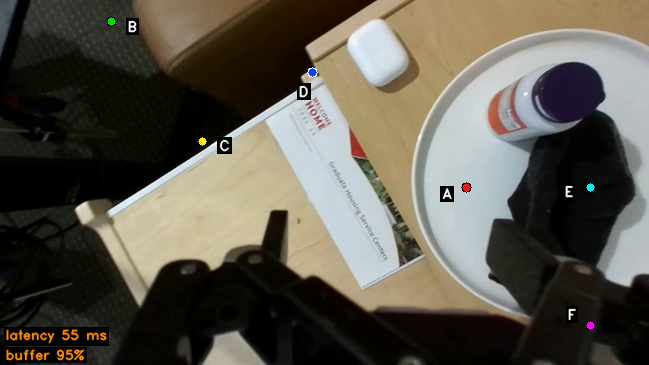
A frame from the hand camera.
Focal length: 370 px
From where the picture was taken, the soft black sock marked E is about 32.1 cm away.
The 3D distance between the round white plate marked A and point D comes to 22.1 cm.
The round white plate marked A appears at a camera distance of 35.9 cm.
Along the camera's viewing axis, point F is 8.5 cm out.
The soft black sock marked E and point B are 139.4 cm apart.
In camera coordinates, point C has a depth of 114.6 cm.
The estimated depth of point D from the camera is 44.4 cm.
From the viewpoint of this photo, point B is 121.6 cm away.
